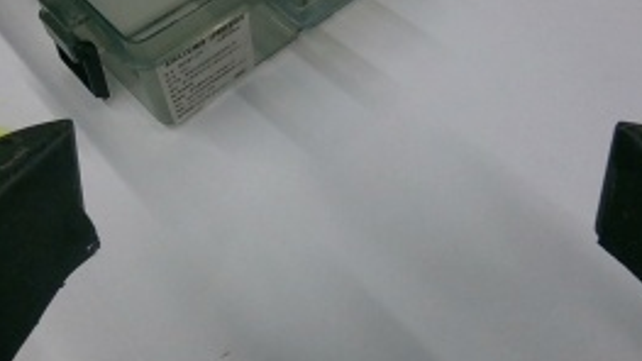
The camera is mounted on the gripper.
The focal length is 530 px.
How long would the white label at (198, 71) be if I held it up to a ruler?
Around 33mm.
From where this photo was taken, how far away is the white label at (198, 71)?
Around 168mm.
